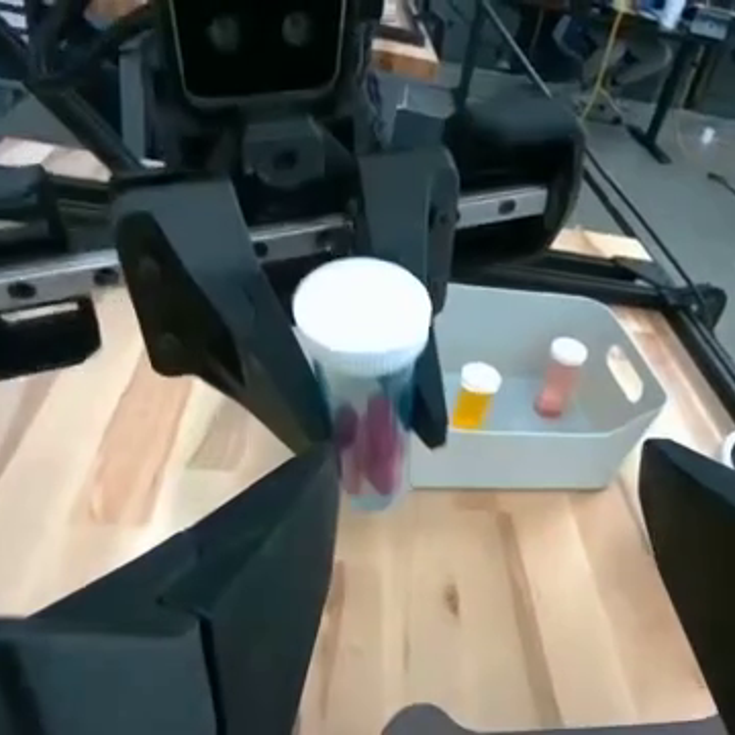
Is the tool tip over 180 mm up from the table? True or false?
true

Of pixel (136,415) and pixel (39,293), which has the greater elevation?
pixel (39,293)

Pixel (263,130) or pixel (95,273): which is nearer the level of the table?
pixel (95,273)

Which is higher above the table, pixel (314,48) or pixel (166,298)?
pixel (314,48)

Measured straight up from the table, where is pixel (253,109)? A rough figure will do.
259 mm

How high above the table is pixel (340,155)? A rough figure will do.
251 mm

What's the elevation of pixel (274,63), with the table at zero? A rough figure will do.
272 mm

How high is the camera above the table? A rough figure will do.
321 mm

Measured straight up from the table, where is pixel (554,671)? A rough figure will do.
0 mm

